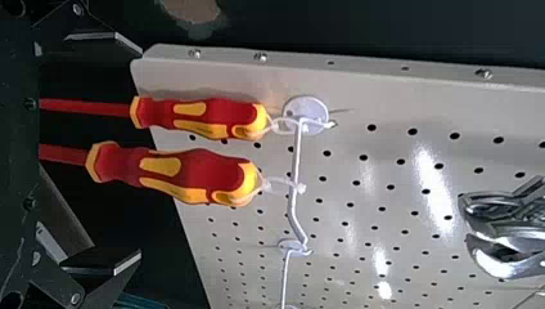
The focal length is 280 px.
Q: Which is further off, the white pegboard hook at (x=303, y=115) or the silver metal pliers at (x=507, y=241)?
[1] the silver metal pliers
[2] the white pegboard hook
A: [2]
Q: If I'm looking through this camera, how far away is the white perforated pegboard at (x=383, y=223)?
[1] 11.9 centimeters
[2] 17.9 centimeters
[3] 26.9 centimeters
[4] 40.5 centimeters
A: [3]
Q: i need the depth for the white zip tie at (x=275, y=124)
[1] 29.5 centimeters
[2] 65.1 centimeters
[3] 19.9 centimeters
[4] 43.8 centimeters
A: [3]
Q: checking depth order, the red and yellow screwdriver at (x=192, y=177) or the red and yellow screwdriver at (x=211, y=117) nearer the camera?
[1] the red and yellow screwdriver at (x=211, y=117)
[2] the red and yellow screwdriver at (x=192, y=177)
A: [2]
